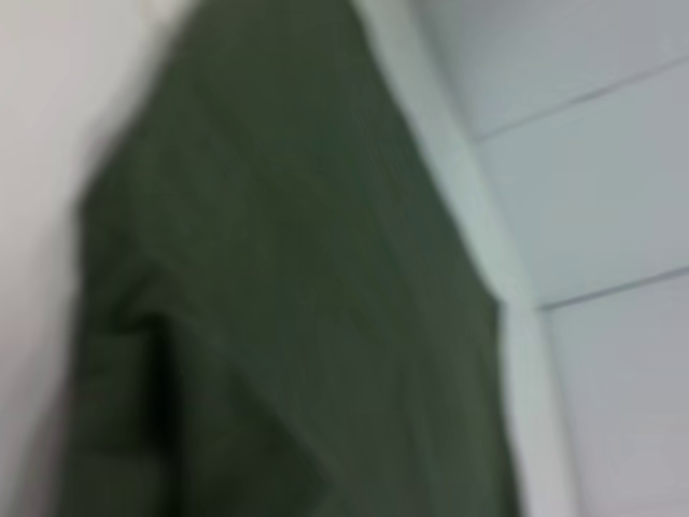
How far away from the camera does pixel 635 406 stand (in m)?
0.944

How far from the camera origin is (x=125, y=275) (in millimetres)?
222

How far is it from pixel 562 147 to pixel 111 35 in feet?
2.658

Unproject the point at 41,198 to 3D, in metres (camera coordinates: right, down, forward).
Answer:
(-0.089, -0.019, 0.200)

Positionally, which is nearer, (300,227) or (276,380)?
(276,380)

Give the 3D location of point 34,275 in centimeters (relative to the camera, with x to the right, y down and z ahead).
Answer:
(-8.6, 0.4, 18.9)

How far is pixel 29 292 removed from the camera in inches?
7.30

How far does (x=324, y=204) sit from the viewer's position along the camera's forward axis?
41.3 cm

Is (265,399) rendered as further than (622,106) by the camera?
No

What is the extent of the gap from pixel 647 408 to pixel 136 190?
892mm

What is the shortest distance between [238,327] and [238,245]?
0.042 metres

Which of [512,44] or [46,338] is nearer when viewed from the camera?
[46,338]

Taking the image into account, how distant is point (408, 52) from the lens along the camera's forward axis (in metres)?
0.857

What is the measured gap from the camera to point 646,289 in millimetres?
1057

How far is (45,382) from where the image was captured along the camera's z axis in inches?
7.09

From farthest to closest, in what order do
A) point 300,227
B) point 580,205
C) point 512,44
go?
point 580,205 > point 512,44 > point 300,227

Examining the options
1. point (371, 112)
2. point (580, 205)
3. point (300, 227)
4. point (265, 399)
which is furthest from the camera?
point (580, 205)

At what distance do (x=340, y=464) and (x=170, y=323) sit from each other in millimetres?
134

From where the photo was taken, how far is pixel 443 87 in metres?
0.901

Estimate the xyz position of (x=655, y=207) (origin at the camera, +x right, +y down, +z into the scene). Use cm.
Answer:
(48.6, -8.4, 101.3)

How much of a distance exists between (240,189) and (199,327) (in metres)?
0.089

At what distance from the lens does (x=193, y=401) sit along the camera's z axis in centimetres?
23.4

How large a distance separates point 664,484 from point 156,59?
852 millimetres
